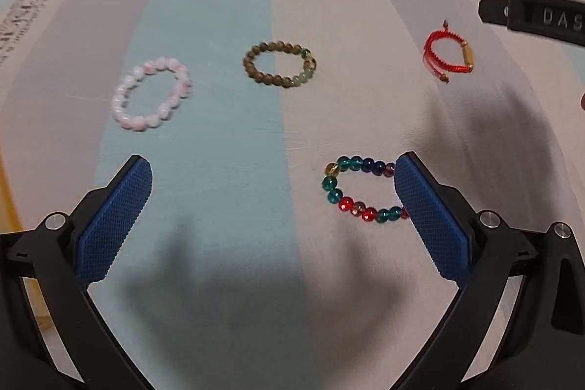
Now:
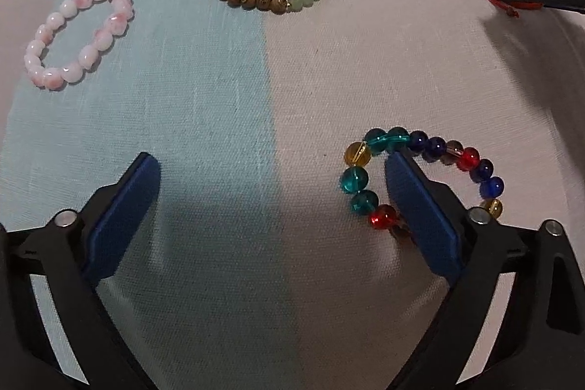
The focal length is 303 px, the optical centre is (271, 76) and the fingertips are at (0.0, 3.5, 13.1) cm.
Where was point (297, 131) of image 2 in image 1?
[299, 156]
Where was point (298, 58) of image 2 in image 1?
[300, 114]
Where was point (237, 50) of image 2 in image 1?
[262, 111]
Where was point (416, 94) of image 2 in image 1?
[371, 135]
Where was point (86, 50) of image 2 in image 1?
[163, 106]
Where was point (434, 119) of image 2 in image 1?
[380, 150]
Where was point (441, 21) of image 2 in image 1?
[392, 89]
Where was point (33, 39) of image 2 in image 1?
[115, 93]
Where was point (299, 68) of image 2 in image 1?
[300, 120]
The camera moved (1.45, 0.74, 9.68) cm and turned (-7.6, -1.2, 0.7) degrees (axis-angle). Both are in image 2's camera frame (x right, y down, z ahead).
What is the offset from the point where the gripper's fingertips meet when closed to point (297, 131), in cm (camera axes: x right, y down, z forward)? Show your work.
Match in image 1: (299, 156)
Lens distortion: too large to triangulate
Depth by eye ~ 11.9 cm
Right of the camera = (x - centre x) * depth / focal length = (297 - 271) * 11.9 / 303 = 1.0 cm
Down from the camera = (y - centre y) * depth / focal length = (131 - 76) * 11.9 / 303 = 2.2 cm
From the fingertips = (right, down, depth) - fingertips = (1.0, 2.2, 11.9) - (0.0, 3.5, 13.1) = (1.0, -1.3, -1.2) cm
Between the fingers? maybe
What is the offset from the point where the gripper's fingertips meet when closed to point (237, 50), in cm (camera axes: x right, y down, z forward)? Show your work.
Match in image 1: (262, 111)
Lens distortion: small
With the camera's turn undone = (262, 111) rotated by (7.6, 1.2, -0.7) degrees = (269, 71)
Shift in x = 269 - 237 = 32 px
Pixels from centre = 269 - 271 = -2 px
Depth = (focal length * move right - pixels from centre * move ahead) / shift = (303 * 1.45 - (-2) * 9.68) / 32 = (439.35 - (-19.36)) / 32 = 458.71 / 32 = 14.3 cm
Right of the camera = (x - centre x) * depth / focal length = (237 - 271) * 14.3 / 303 = -1.6 cm
Down from the camera = (y - centre y) * depth / focal length = (50 - 76) * 14.3 / 303 = -1.2 cm
From the fingertips = (right, down, depth) - fingertips = (-1.6, -1.2, 14.3) - (0.0, 3.5, 13.1) = (-1.6, -4.7, 1.2) cm
Between the fingers? no
